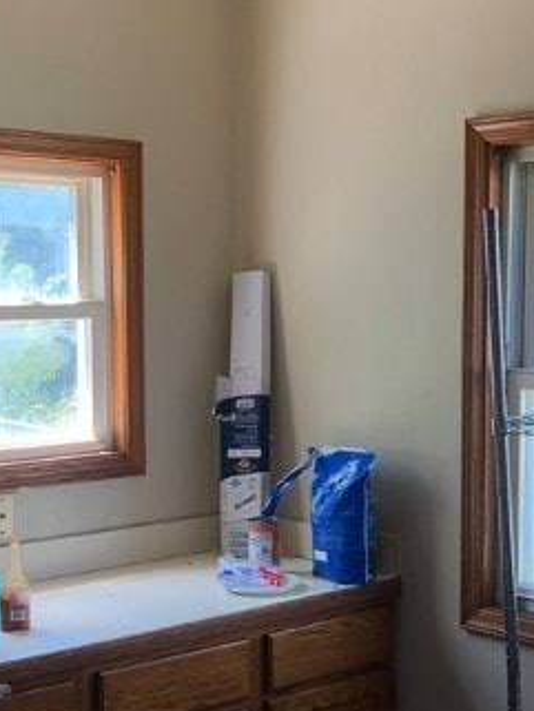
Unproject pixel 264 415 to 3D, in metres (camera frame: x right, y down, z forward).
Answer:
(-0.01, 0.16, 3.57)

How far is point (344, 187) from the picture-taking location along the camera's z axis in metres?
3.43

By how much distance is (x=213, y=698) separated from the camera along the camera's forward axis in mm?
2943

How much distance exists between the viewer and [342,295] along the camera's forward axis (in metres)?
3.44

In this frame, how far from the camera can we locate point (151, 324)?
3.51 m

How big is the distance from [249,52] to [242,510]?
48.6 inches

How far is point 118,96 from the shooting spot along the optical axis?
3414 mm

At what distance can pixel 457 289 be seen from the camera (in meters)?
3.18

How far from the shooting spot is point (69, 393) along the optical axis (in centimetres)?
343

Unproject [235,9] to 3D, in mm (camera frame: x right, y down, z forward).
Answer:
(-85, -943, 3683)

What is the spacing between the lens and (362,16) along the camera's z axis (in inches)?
132

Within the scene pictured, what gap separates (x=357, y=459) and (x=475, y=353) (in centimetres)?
39

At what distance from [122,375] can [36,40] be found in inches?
33.7

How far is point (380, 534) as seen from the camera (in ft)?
11.0

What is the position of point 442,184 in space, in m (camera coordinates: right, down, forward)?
(0.42, -0.41, 3.20)

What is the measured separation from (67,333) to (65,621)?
83 cm

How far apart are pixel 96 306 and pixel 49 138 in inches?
17.8

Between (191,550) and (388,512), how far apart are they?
1.88 feet
